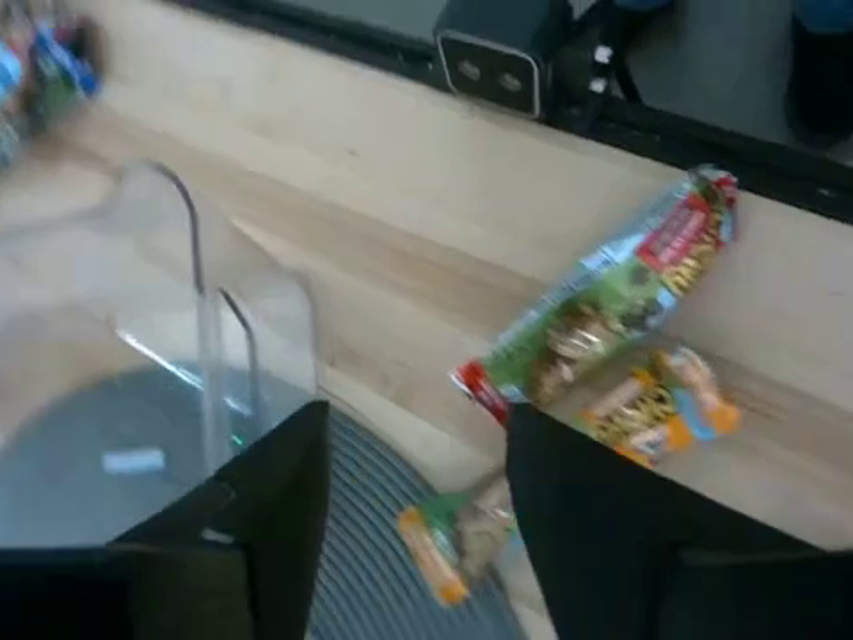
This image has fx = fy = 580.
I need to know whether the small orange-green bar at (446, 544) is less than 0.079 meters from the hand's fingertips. No
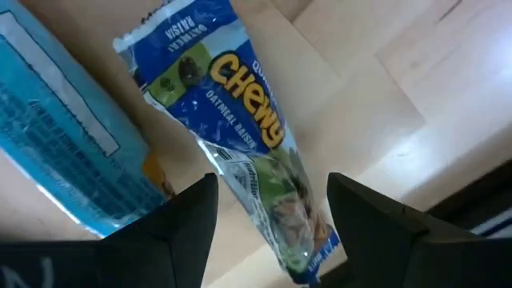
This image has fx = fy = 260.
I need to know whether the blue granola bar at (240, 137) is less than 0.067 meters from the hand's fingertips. Yes
